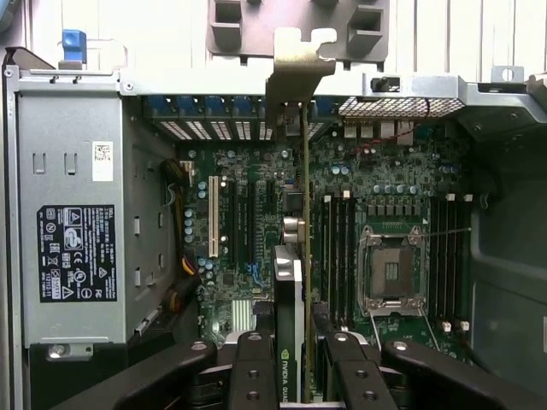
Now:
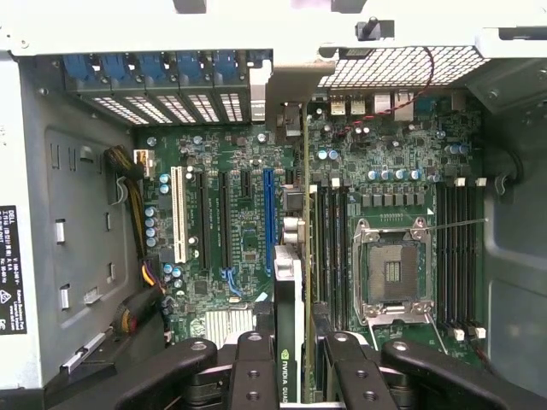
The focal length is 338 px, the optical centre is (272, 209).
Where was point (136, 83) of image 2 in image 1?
[198, 112]
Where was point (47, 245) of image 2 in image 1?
[130, 236]
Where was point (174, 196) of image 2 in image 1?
[211, 200]
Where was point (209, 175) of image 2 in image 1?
[240, 184]
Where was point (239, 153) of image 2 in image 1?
[265, 166]
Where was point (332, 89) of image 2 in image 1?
[346, 117]
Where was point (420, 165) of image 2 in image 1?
[418, 181]
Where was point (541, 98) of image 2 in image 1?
[515, 133]
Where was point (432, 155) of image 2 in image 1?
[428, 173]
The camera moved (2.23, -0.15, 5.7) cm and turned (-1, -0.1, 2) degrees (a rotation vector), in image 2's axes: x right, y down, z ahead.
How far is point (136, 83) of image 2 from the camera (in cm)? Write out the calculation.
In image 1: (198, 112)
Lens distortion: small
With the camera's turn undone = (198, 112) rotated by (1, 0.1, -2) degrees = (195, 108)
Parallax in x = 195 − 136 = 59 px
Pixels from centre = 195 − 272 = -77 px
Depth = (focal length × move right − pixels from centre × move ahead) ÷ parallax = (338 × 2.23 − (-77) × 5.7) ÷ 59 = (753.74 − (-438.9)) ÷ 59 = 1192.64 ÷ 59 = 20.2 cm
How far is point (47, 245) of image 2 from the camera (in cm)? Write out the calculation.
In image 1: (130, 236)
Lens distortion: small
With the camera's turn undone = (130, 236) rotated by (1, 0.1, -2) degrees = (132, 235)
Parallax in x = 132 − 47 = 85 px
Pixels from centre = 132 − 272 = -140 px
Depth = (focal length × move right − pixels from centre × move ahead) ÷ parallax = (338 × 2.23 − (-140) × 5.7) ÷ 85 = (753.74 − (-798)) ÷ 85 = 1551.74 ÷ 85 = 18.3 cm
